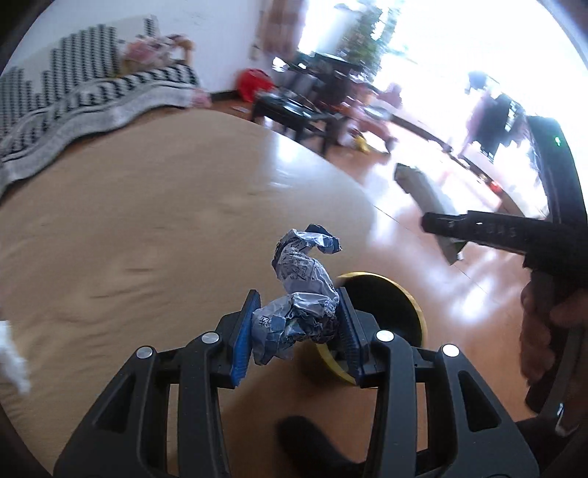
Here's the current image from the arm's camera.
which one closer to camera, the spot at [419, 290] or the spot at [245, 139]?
The spot at [245, 139], by the look of it.
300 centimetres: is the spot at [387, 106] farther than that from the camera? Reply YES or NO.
NO.
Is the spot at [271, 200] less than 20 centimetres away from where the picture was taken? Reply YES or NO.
NO.
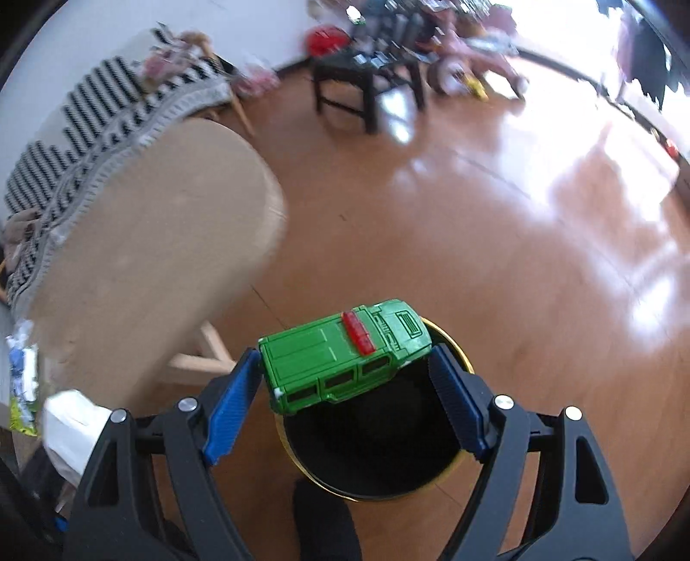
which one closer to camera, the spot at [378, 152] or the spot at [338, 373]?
The spot at [338, 373], by the look of it.
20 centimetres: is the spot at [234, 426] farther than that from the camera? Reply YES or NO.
NO.
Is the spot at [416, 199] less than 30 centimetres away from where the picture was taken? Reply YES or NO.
NO.
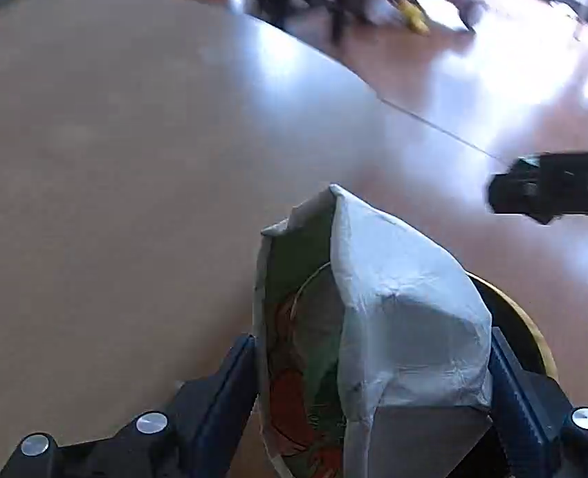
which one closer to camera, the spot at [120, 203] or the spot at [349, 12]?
The spot at [120, 203], by the look of it.
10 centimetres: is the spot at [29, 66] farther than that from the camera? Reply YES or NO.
YES.
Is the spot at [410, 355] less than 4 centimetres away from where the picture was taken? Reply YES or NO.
NO.
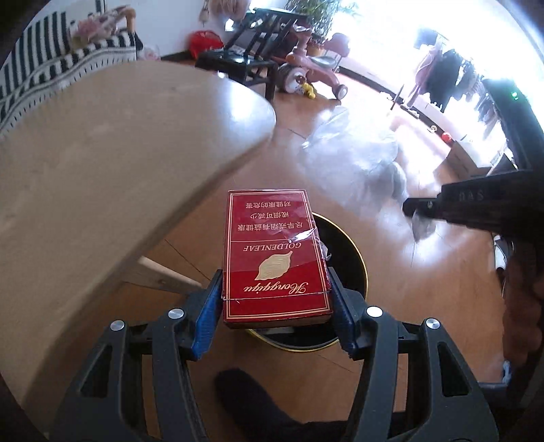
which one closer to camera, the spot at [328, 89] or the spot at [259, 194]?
The spot at [259, 194], by the look of it.
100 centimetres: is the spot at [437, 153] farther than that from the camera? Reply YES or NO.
YES.
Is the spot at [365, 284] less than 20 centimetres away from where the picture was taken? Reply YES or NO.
NO.
